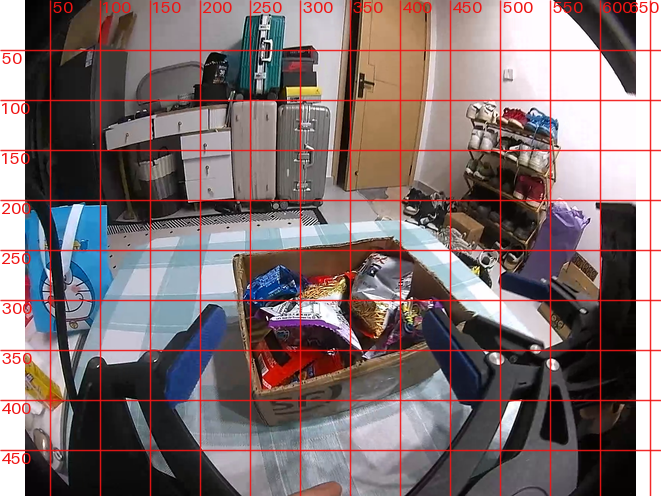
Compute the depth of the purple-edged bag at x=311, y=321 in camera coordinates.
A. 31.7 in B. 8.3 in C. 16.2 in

B

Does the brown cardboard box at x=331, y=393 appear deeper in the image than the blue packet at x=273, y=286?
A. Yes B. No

B

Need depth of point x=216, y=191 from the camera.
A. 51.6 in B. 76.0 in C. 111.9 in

B

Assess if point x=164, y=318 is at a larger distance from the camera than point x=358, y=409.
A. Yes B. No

A

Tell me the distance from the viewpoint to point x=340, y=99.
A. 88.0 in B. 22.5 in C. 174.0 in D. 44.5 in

A

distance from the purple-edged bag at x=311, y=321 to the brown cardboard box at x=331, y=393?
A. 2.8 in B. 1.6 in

A

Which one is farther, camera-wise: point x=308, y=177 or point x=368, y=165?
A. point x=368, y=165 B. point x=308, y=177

A

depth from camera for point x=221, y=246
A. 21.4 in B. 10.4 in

A

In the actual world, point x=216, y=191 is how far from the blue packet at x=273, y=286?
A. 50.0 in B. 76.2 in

B

